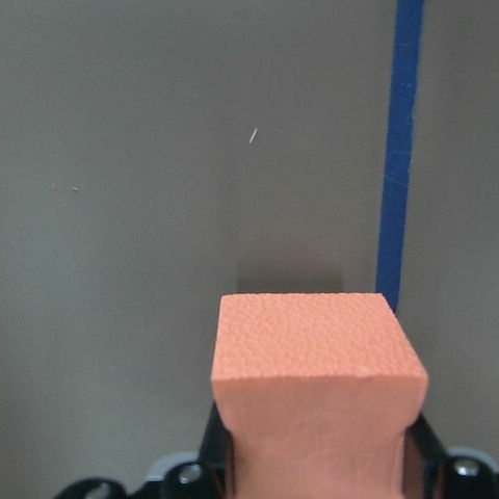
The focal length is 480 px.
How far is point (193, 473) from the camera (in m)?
0.110
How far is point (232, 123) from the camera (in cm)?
17.9
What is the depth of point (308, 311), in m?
0.161
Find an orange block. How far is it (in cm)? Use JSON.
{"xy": [319, 376], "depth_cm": 12.8}
